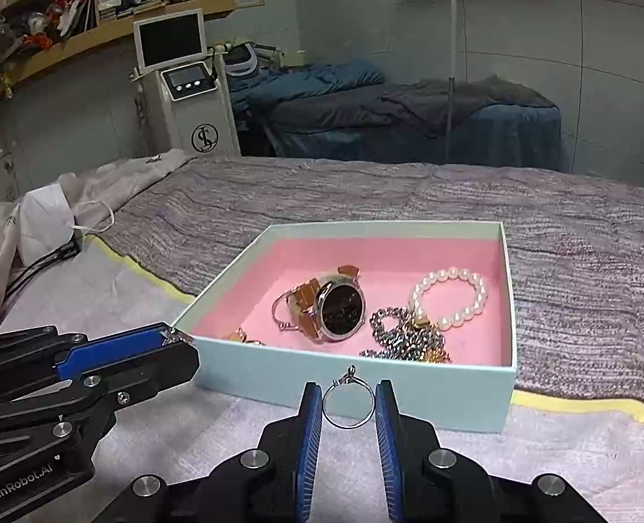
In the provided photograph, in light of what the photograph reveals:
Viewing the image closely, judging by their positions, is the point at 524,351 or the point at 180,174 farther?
the point at 180,174

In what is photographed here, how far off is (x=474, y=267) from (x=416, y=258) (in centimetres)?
4.7

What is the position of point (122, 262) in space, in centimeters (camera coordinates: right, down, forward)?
(-24.5, -0.4, 39.2)

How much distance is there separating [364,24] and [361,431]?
2.362m

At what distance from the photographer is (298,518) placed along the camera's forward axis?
62 millimetres

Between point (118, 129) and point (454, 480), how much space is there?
7.099ft

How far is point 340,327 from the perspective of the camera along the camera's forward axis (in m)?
0.237

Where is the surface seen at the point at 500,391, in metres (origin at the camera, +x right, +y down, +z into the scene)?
(0.077, 0.055, 0.133)

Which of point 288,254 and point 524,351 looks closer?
point 524,351

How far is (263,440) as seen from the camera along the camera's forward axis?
0.289ft

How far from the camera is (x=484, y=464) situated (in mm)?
135

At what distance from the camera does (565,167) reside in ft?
3.854

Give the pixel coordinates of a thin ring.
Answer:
(347, 403)

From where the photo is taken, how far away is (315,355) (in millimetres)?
162

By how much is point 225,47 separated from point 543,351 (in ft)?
5.996

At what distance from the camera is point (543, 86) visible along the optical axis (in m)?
1.117

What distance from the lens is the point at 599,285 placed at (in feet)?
0.718

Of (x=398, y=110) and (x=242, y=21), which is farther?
(x=242, y=21)
